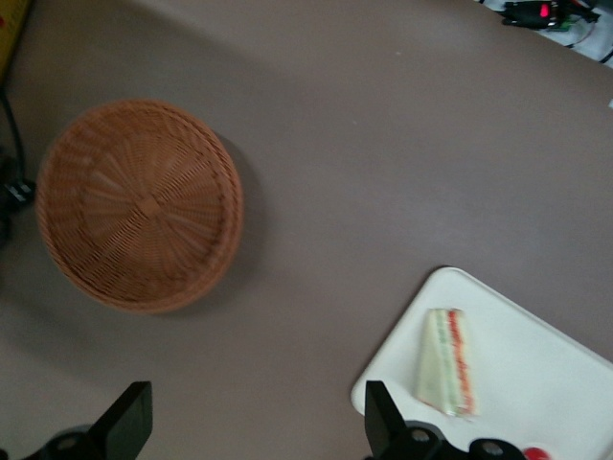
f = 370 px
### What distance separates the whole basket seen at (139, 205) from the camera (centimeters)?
53.4 cm

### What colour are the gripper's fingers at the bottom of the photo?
Black

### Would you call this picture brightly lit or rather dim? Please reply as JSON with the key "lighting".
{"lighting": "rather dim"}

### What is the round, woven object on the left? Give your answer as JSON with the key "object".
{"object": "wicker basket"}

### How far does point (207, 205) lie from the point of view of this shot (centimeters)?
52.9 cm

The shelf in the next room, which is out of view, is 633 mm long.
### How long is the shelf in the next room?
The shelf in the next room is 633 mm long.

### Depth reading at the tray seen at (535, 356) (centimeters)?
53.9 cm

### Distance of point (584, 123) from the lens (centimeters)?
50.8 cm

